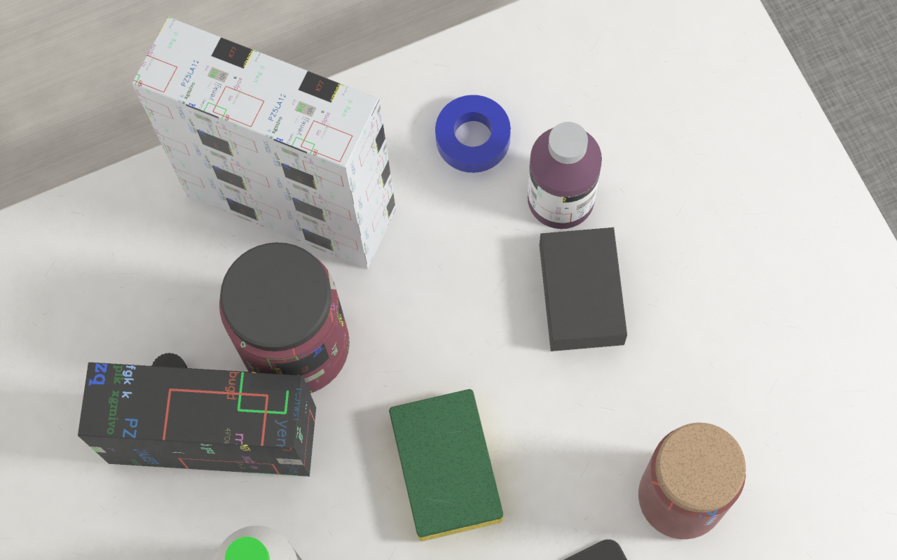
Compute the depth of the box at column 270, row 141 in camera coordinates. Use m.
=> 1.12 meters.
what is distance of the jar at column 284, row 313 to the camera
Use m.
=> 1.16 meters.
What's the camera depth reading for the point at column 102, row 492? Use m.
=> 1.26 meters.
Find the depth of the point at column 115, row 435. Use m.
=> 1.17 meters.
